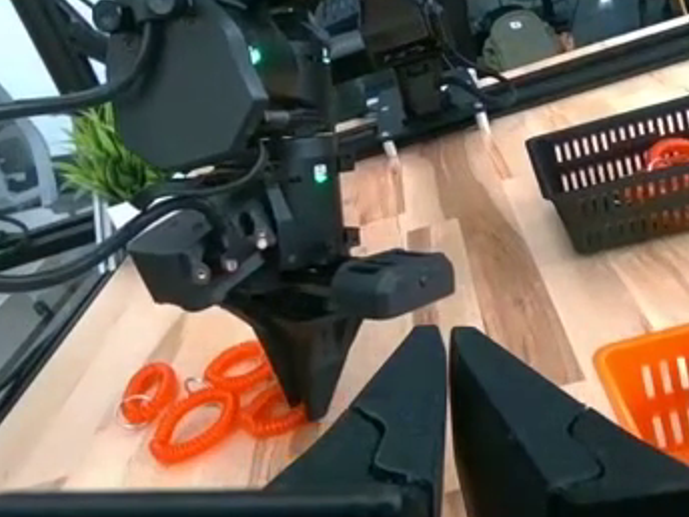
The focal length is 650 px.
Query: When you look at this photo, can you tell me which of the two, pixel (321, 109) or pixel (457, 165), is positioned farther away from the camera that took it? Answer in JSON.
Result: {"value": "pixel (457, 165)"}
Query: How far is pixel (267, 115) from me, looking through this camera (inches)? A rough figure will do. Answer in JSON.
Result: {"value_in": 11}
Query: Pixel (291, 389) — depth (inches)? A rough figure will do. Answer in JSON.
Result: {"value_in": 15}
Query: How far is pixel (267, 115) to pixel (457, 165) (inches)? A rough figure will do. Answer in JSON.
Result: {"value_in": 15}
Query: Give me the depth of pixel (209, 49). Report lengths in inches. A rough figure will do. Answer in JSON.
Result: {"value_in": 10}
Query: what depth is pixel (529, 349) at
Report lengths in inches. A rough figure will do. Answer in JSON.
Result: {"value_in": 14}
Query: I need the actual distance from pixel (209, 49) to pixel (315, 195), not the on-screen one. Report lengths in inches. A rough figure will do. Answer in JSON.
Result: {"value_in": 3}
